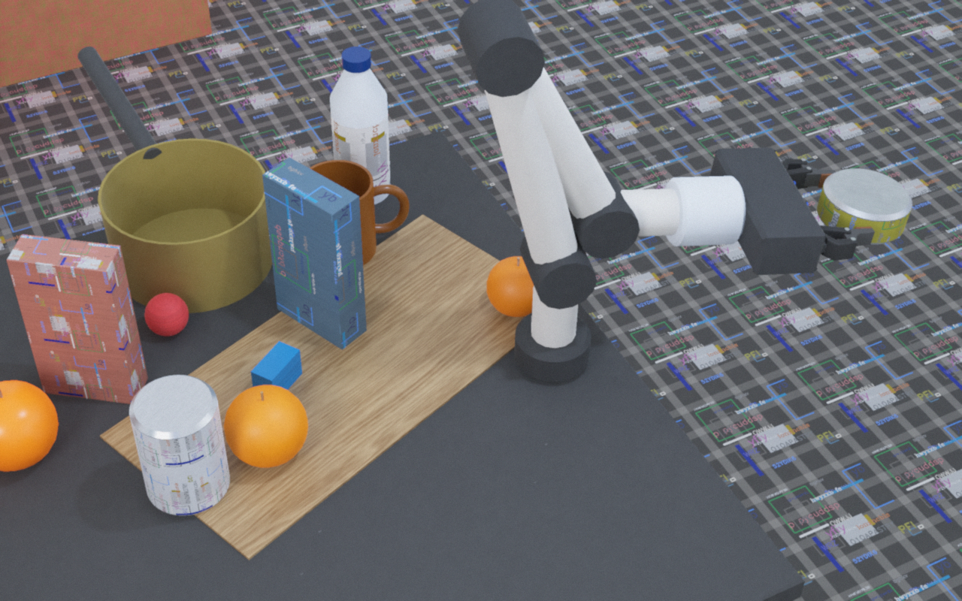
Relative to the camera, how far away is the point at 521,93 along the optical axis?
1176 mm

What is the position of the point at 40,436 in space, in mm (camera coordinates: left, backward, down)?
(391, -1289, 121)

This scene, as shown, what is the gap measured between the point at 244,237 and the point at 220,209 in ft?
0.514

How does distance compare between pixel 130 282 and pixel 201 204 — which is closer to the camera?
pixel 130 282

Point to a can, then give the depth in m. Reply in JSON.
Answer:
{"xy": [865, 203], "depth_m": 1.371}

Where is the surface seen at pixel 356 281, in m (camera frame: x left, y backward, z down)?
(0.120, -1.398, -0.018)

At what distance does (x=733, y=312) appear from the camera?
2781 mm

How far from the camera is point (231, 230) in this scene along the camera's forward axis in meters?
1.424

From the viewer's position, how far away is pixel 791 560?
2357 mm

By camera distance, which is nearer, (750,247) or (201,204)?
(750,247)

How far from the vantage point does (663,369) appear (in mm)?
2666

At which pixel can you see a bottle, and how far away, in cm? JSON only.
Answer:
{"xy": [361, 117], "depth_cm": 152.0}

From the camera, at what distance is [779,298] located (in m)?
2.810

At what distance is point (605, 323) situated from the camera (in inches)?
108.39

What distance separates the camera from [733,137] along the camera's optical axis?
3184 mm

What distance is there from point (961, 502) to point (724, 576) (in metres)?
1.348

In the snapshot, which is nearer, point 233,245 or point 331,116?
point 233,245

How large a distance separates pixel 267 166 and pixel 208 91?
12.47 inches

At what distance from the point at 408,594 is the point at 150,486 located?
0.246m
